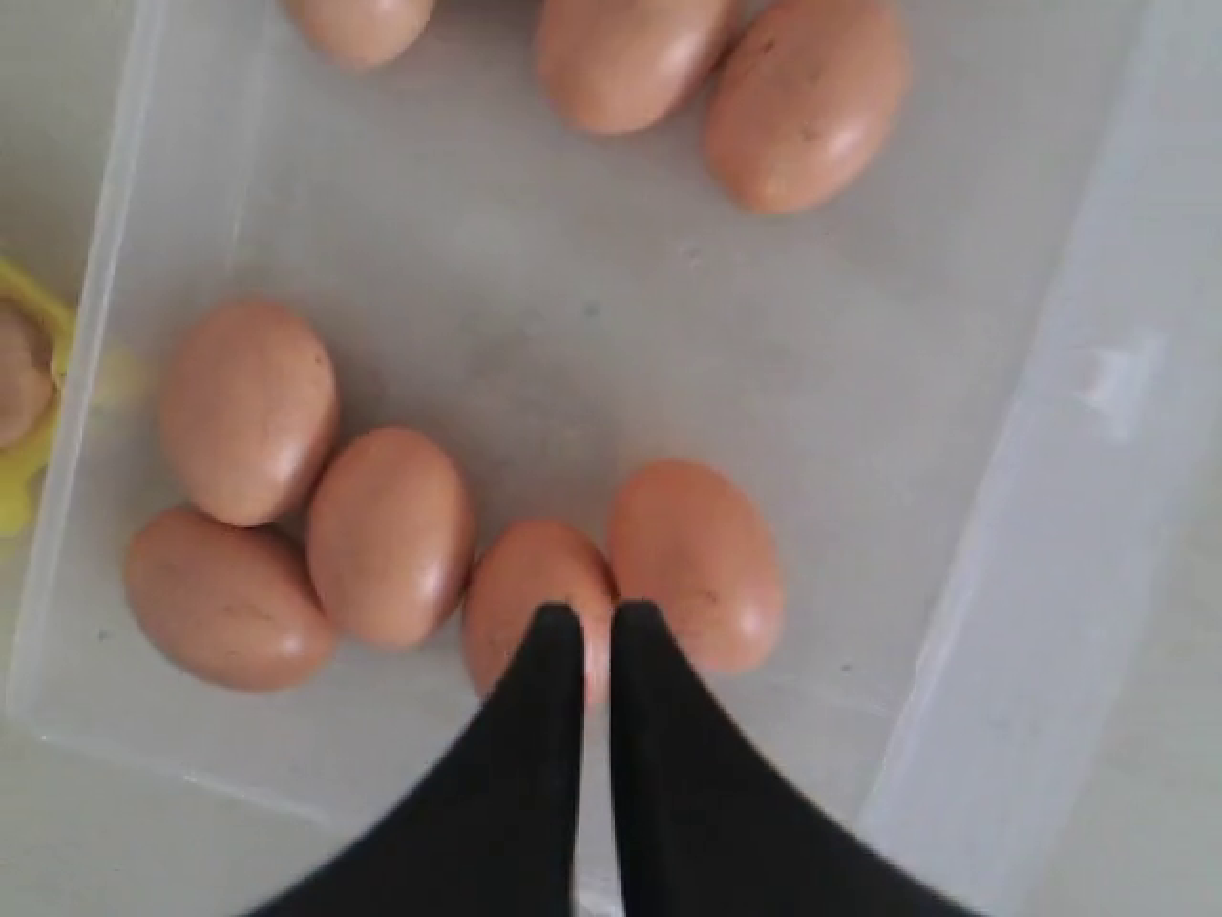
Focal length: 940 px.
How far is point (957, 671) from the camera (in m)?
0.29
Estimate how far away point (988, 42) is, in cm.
25.8
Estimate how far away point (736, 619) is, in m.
0.23
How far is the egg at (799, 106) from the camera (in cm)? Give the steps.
Actual span ~ 4.4 cm
Edge pixels: (711, 106), (900, 106)
Span in pixels = 900 - 711 = 189 px
Depth = focal length * actual span / span in pixels = 940 * 4.4 / 189 = 21.9 cm
